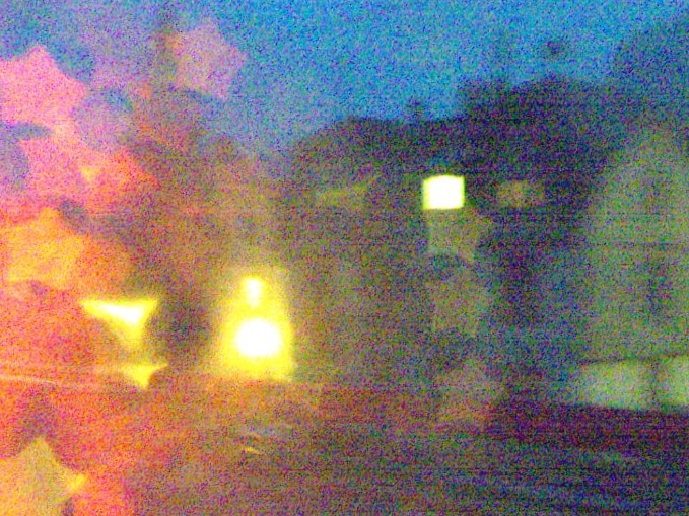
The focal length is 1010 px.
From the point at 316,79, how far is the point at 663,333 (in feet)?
94.3

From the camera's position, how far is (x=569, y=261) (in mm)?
27327

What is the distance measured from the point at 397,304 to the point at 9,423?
24.5m

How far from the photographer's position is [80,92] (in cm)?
336

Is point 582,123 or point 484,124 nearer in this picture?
point 582,123

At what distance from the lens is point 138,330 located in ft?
156

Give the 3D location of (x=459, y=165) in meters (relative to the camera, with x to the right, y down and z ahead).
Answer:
(3.63, -2.81, 31.66)

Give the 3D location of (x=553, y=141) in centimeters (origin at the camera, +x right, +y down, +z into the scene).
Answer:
(596, -325, 2835)

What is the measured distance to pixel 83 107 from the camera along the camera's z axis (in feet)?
11.6

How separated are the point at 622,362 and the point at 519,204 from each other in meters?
5.37

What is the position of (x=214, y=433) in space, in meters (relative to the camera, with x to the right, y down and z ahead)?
(-3.75, 5.08, 31.01)

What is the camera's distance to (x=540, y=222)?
2802cm

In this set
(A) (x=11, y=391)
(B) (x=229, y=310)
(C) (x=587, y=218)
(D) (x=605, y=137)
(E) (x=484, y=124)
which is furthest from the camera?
(B) (x=229, y=310)

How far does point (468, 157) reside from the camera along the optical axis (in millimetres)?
32847

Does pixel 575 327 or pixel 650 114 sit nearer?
pixel 575 327

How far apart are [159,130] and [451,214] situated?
43.2ft

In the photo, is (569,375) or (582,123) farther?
(582,123)

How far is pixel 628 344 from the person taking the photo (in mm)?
28498

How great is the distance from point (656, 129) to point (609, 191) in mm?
2787

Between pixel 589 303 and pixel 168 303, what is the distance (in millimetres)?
16903

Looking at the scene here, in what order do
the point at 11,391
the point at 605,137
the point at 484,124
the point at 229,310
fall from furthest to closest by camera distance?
the point at 229,310
the point at 484,124
the point at 605,137
the point at 11,391

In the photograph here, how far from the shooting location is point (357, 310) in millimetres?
34929

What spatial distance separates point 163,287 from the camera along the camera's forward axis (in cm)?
3919
